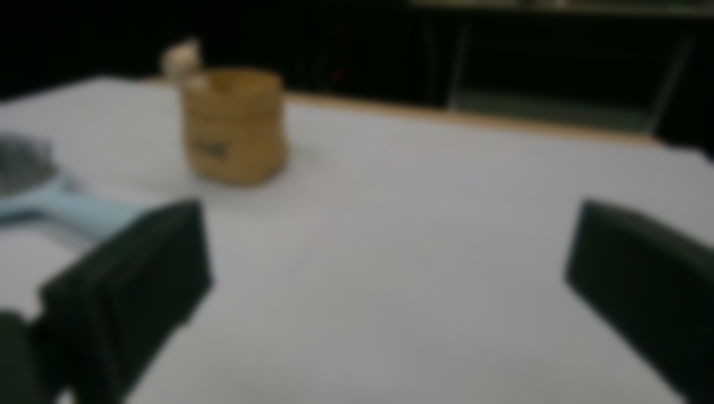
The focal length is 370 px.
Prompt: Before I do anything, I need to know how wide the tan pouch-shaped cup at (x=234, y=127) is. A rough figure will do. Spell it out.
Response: seventy-eight millimetres

